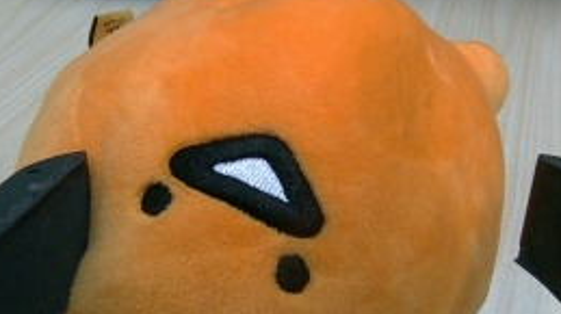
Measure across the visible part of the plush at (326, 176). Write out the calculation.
Physical size ≈ 8.1 cm
Edges: (89, 176), (503, 176)
Apparent size = 503 - 89 = 414 px
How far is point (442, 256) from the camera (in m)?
0.086
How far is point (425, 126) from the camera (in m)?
0.087
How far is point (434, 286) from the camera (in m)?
0.085
